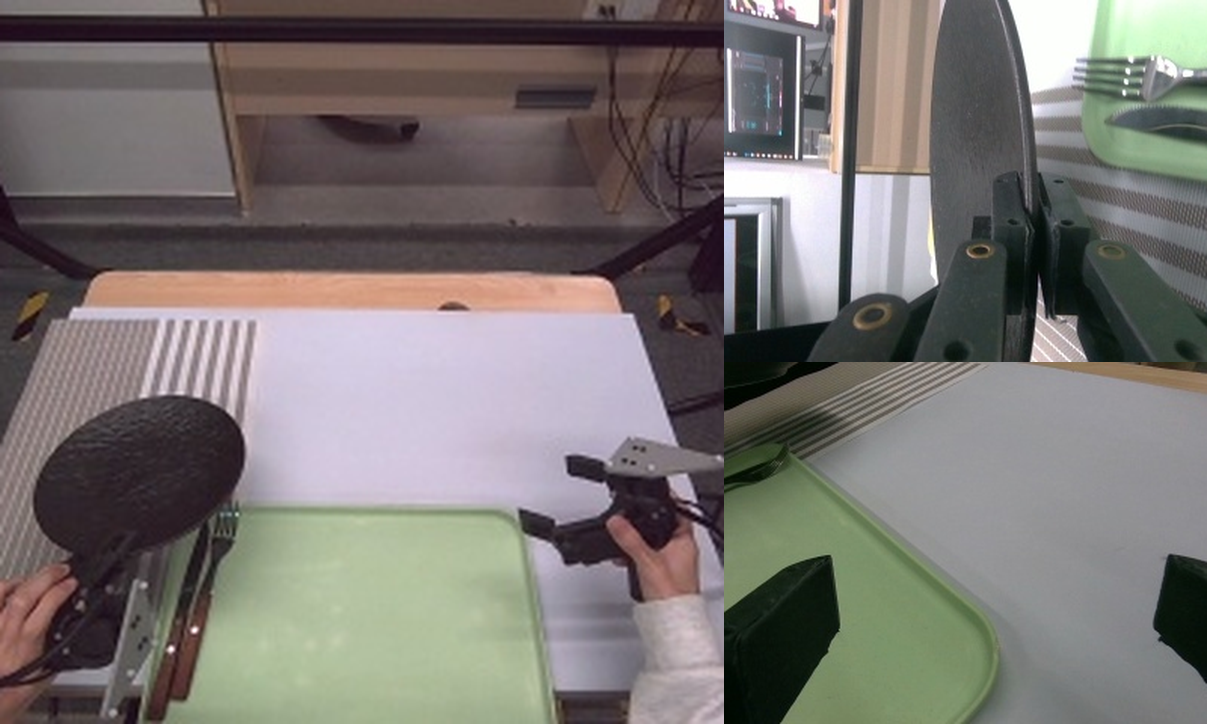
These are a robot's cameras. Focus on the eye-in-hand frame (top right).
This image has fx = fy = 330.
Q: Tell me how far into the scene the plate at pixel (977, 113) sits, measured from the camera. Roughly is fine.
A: about 168 mm
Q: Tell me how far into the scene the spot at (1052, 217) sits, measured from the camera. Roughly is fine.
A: about 79 mm
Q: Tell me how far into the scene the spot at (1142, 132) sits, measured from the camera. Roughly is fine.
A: about 174 mm
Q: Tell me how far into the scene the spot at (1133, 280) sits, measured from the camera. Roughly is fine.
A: about 58 mm
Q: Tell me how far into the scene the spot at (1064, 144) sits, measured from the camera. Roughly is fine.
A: about 241 mm
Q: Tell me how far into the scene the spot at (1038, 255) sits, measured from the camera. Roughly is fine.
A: about 83 mm
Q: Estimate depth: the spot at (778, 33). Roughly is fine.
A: about 1630 mm
